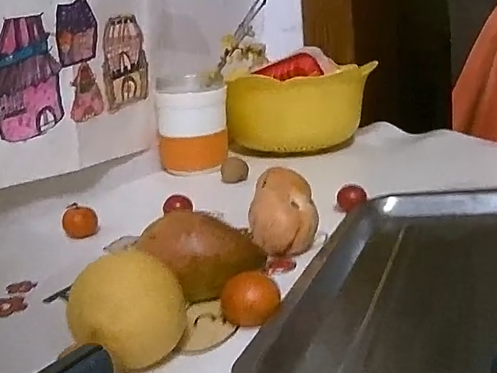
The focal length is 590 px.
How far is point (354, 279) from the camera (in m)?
0.358
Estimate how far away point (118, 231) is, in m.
0.470
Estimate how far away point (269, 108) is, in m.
0.662
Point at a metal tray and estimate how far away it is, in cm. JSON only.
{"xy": [392, 324], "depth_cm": 29.9}
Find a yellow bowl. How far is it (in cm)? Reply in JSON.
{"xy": [305, 112], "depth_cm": 66.6}
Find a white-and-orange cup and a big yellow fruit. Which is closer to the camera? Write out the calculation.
White-and-orange cup: at (193, 137), depth ≈ 63.1 cm
Big yellow fruit: at (128, 306), depth ≈ 24.5 cm
Depths: 24.5 < 63.1
Answer: big yellow fruit
